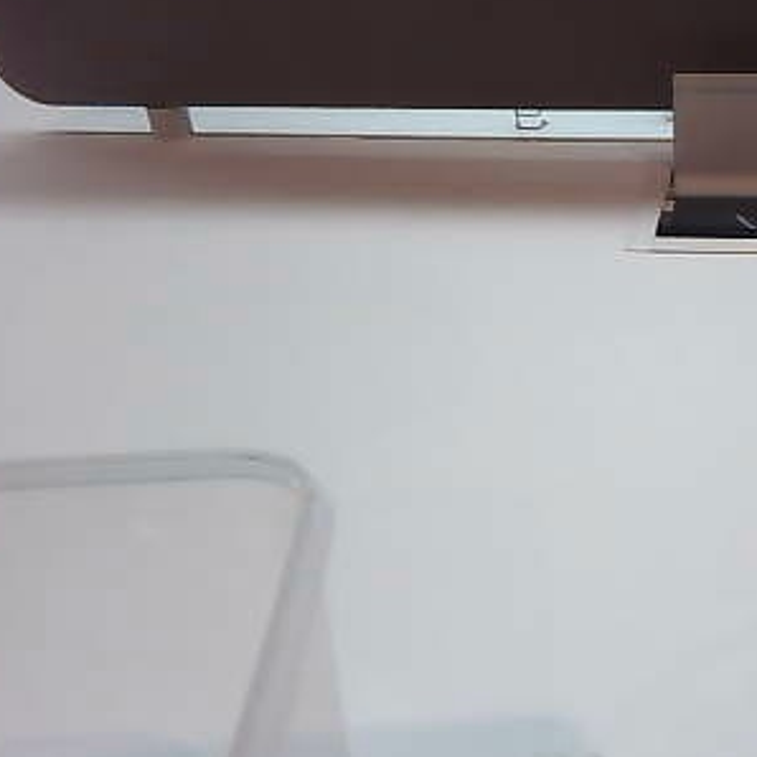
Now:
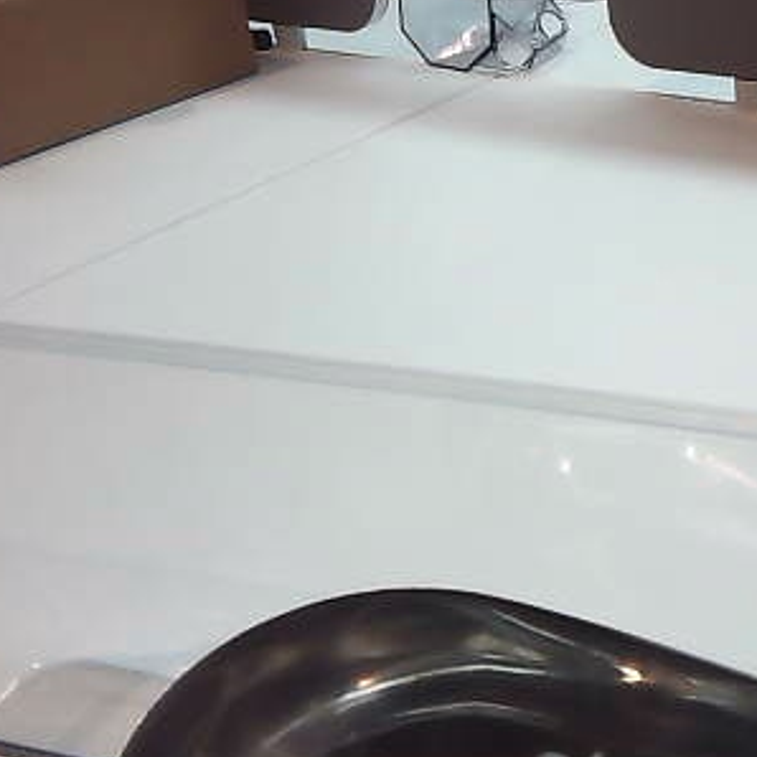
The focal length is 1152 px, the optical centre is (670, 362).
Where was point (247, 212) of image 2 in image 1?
out of view
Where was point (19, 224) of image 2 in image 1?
out of view
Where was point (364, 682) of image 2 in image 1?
out of view
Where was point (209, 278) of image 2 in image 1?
out of view
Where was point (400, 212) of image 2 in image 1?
out of view
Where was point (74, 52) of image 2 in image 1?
out of view
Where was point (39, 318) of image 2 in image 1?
out of view
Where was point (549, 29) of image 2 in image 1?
out of view
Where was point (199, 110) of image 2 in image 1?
out of view
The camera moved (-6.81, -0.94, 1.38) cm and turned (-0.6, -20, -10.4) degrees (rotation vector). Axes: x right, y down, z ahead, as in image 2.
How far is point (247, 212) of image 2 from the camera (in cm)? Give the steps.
Match in image 1: out of view, so can't triangulate
Depth by eye ≈ 62.9 cm
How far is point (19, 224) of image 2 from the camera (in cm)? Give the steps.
Match in image 1: out of view, so can't triangulate
Depth by eye ≈ 62.6 cm
